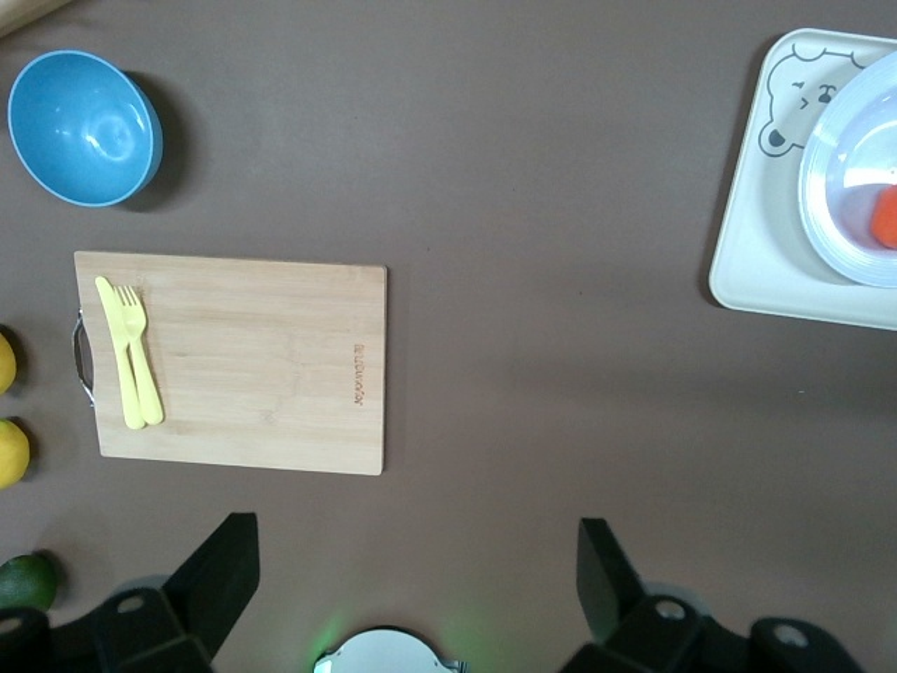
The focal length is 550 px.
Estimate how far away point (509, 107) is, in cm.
53.1
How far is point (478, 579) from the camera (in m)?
0.67
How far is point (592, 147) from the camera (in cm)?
53.9
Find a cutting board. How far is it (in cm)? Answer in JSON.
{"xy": [266, 351], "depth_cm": 58.7}
